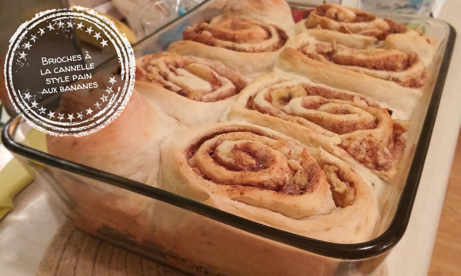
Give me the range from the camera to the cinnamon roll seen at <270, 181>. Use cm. 21 cm
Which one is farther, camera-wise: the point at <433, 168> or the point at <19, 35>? the point at <433, 168>
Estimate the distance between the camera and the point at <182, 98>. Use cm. 27 cm
